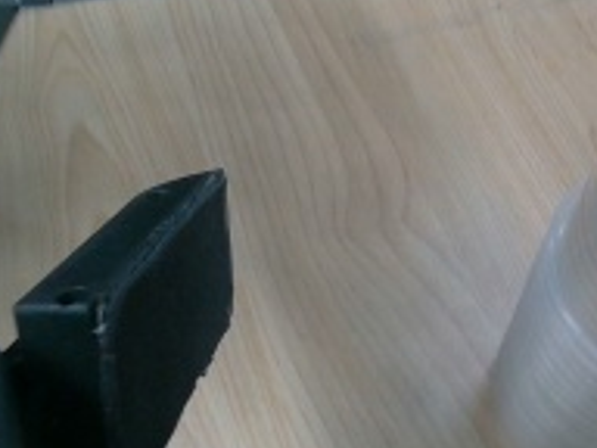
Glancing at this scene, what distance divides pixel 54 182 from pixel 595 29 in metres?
0.290

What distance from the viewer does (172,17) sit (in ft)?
1.231

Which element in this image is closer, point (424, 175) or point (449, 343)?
point (449, 343)

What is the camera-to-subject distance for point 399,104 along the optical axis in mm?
330

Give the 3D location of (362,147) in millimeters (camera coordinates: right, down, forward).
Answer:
(30, -36, 314)

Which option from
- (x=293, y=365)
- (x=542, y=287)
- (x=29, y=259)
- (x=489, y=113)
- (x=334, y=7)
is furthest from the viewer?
(x=334, y=7)

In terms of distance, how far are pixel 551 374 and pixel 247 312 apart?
5.01 inches

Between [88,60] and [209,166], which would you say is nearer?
[209,166]

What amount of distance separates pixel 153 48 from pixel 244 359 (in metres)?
0.182

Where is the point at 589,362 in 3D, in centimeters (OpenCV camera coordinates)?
(7.0, 3.4, 15.7)

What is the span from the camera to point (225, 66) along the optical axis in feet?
1.147

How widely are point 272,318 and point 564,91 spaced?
0.624ft

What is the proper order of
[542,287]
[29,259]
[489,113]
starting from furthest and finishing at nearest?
1. [489,113]
2. [29,259]
3. [542,287]

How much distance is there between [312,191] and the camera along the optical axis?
301 millimetres

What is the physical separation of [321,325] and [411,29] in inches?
7.23

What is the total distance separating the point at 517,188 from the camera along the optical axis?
0.296m

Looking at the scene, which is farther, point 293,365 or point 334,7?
point 334,7

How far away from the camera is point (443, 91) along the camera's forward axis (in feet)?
1.094

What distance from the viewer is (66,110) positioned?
0.336 m

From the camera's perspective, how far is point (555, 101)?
326 millimetres

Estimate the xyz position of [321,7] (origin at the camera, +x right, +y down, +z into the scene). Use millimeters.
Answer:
(13, -121, 375)

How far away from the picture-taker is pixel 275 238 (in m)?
0.288

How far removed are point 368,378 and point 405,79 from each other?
161 millimetres
